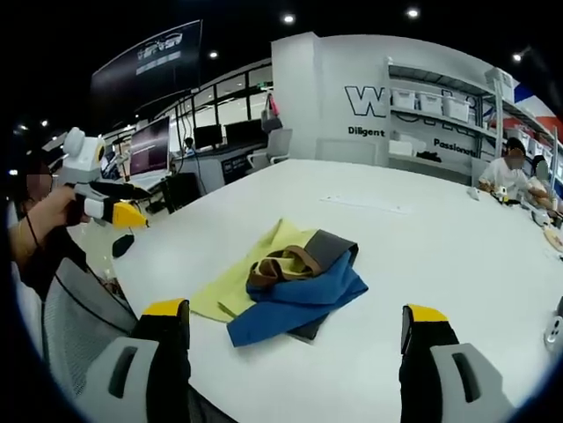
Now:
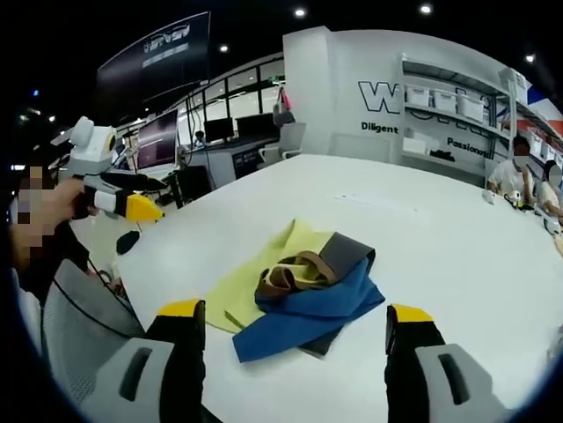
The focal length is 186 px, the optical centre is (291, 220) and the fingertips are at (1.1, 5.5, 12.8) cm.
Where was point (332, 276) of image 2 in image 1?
[317, 267]
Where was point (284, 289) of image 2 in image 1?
[272, 277]
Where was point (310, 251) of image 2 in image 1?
[295, 245]
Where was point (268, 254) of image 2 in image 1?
[257, 252]
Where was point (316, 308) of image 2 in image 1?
[303, 297]
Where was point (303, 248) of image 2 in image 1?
[290, 243]
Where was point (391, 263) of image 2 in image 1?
[378, 259]
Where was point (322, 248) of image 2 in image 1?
[307, 243]
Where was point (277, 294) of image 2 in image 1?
[266, 283]
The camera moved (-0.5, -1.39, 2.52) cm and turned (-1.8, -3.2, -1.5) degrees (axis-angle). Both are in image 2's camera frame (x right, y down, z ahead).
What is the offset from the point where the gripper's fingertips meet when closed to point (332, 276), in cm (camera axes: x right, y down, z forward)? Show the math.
In image 1: (317, 267)
Lens distortion: small
With the camera's turn undone = (317, 267) rotated by (1.8, 3.2, 1.5) degrees = (326, 262)
Shift in y = 262 - 276 = -14 px
Pixels from centre = 262 - 220 = 42 px
Depth = (focal length × move down - pixels from centre × move ahead) / shift = (186 × (-1.39) - 42 × 2.52) / (-14) = (-258.54 - 105.84) / (-14) = -364.38 / (-14) = 26.0 cm
Right of the camera ≈ 6.0 cm
Down from the camera ≈ 8.2 cm
From the fingertips = (right, down, depth) - fingertips = (6.0, 8.2, 26.0) - (1.1, 5.5, 12.8) = (4.9, 2.7, 13.2) cm
Between the fingers? no
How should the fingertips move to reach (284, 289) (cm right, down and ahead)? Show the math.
In image 1: (272, 277)
Lens distortion: small
With the camera's turn undone = (272, 277) rotated by (1.8, 3.2, 1.5) degrees = (281, 270)
Shift in y = 270 - 289 = -19 px
Pixels from centre = 270 - 220 = 50 px
Depth = (focal length × move down - pixels from centre × move ahead) / shift = (186 × (-1.39) - 50 × 2.52) / (-19) = (-258.54 - 126) / (-19) = -384.54 / (-19) = 20.2 cm
Right of the camera ≈ -0.8 cm
Down from the camera ≈ 7.8 cm
From the fingertips = (right, down, depth) - fingertips = (-0.8, 7.8, 20.2) - (1.1, 5.5, 12.8) = (-1.9, 2.3, 7.4) cm
Between the fingers? no
